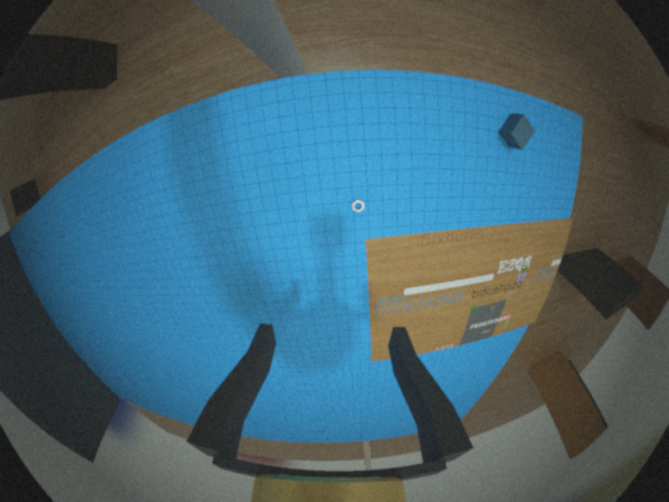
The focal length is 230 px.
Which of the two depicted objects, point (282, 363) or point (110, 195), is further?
point (282, 363)

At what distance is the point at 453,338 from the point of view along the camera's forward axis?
0.378 metres

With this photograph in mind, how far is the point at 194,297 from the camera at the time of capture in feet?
1.072

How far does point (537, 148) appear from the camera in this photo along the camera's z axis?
0.212 metres

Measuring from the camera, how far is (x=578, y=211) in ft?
2.794

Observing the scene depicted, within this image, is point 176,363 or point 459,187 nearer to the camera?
point 459,187

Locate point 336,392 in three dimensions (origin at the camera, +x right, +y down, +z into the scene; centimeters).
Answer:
(0.5, 31.8, 46.0)

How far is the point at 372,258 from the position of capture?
0.960ft

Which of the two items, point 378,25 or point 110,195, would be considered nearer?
point 110,195

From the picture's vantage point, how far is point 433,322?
0.352 m

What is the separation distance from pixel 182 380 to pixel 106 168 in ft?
1.803

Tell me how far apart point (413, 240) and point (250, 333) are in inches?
11.63

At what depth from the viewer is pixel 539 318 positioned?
1.266 metres

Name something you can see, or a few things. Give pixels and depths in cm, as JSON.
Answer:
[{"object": "block", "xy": [517, 131], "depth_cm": 18.4}, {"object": "nut", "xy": [360, 208], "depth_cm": 25.6}]

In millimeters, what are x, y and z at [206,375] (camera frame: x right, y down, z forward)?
(-304, 295, 446)

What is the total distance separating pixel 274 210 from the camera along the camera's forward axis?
0.857 feet

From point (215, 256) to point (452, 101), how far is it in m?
0.351

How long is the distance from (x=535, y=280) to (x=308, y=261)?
0.408 m
